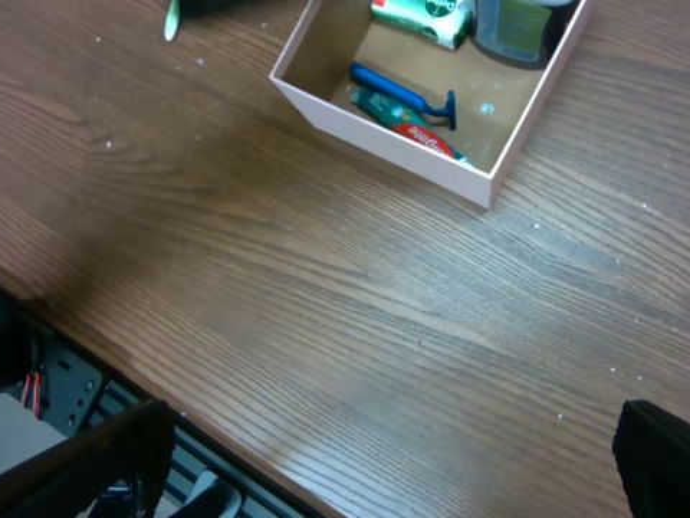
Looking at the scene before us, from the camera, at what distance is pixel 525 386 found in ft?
1.241

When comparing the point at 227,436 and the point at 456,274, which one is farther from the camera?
the point at 227,436

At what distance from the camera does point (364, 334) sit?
0.421m

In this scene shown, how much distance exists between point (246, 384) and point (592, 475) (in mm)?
309

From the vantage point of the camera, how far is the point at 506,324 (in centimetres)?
38.8

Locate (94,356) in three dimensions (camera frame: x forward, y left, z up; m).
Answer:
(0.493, 0.252, -0.098)

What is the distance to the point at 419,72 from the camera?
431 mm

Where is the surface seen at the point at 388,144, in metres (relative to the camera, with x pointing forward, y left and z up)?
(0.363, -0.035, 0.089)

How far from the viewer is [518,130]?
0.301 m

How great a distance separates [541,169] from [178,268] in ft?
1.173

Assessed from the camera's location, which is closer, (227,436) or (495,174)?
(495,174)

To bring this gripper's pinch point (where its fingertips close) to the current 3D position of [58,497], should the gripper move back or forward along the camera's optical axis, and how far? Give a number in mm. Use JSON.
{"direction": "back", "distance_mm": 25}

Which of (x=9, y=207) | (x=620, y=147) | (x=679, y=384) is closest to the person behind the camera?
(x=679, y=384)

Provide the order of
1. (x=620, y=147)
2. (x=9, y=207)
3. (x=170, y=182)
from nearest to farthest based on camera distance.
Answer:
(x=620, y=147) → (x=170, y=182) → (x=9, y=207)

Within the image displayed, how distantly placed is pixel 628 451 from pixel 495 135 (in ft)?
1.182

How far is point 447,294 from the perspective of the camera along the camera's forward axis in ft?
1.326

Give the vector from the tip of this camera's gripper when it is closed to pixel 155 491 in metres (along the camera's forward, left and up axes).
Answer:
(0.001, 0.046, -0.012)

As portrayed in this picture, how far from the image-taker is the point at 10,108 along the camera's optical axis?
0.562 m

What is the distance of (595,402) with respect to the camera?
0.362 meters

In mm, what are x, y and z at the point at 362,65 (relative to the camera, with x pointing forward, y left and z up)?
(433, -17, 180)

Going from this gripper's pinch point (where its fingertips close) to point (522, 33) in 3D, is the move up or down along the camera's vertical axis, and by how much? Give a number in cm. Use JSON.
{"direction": "up", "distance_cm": 21.2}

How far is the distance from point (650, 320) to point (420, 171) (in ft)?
0.739

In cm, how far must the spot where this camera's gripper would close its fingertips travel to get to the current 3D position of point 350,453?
34.8

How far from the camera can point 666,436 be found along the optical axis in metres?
0.072

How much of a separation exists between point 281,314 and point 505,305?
205 millimetres

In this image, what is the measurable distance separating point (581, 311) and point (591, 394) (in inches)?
2.68

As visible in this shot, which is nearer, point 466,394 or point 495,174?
point 495,174
